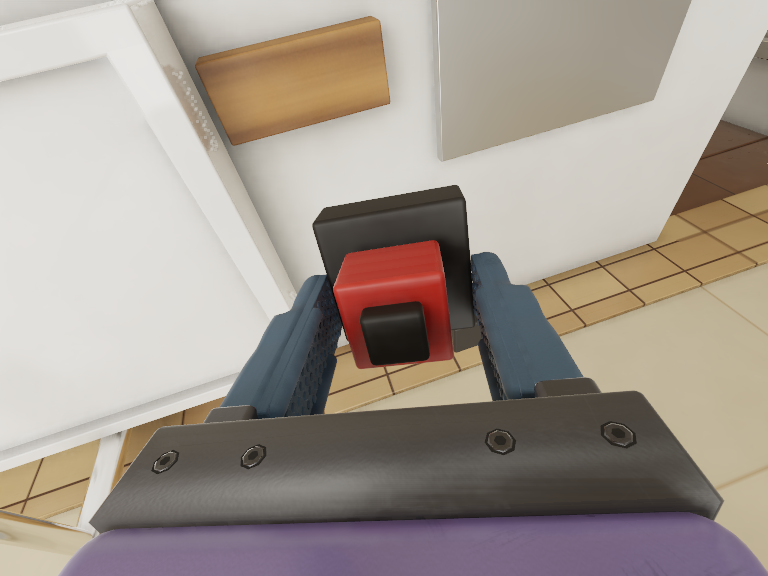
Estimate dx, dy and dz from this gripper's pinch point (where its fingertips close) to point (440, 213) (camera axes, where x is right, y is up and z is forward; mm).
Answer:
(13, 30, -23)

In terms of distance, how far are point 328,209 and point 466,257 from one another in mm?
61

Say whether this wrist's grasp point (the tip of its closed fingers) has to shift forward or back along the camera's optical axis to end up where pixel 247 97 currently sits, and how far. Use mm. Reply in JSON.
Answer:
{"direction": "forward", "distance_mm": 116}

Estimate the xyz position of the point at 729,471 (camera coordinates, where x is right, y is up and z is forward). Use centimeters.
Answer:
(36.8, -19.6, 37.2)

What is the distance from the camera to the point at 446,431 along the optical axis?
0.060 m

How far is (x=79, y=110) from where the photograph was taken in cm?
22.3

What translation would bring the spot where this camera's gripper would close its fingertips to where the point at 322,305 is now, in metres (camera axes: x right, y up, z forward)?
(-0.032, -0.005, -0.016)

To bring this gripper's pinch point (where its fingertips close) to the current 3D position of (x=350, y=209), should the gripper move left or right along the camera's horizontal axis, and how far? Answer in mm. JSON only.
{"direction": "left", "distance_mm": 22}

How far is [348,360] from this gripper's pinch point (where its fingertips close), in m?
0.400

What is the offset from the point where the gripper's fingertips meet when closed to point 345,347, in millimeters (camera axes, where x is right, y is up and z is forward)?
(-69, -92, 397)

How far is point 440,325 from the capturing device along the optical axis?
0.379ft

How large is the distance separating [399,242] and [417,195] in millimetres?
21

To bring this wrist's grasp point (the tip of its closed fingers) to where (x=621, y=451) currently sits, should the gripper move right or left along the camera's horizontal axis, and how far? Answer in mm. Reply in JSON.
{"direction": "right", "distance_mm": 27}

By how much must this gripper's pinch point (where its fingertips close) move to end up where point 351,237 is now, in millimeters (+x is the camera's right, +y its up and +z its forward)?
(-21, 22, -16)

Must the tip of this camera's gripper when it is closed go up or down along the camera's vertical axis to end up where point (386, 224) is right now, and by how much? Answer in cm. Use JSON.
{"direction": "up", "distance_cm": 2.6}

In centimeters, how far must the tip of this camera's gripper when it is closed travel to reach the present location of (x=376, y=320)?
4.9

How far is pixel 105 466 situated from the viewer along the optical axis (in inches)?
15.86

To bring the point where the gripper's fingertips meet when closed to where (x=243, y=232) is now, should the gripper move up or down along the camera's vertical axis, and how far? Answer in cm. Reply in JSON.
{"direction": "up", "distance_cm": 4.9}

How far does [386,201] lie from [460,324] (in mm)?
62

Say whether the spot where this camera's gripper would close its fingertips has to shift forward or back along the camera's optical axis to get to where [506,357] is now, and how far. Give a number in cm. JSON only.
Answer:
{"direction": "back", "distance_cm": 6.6}
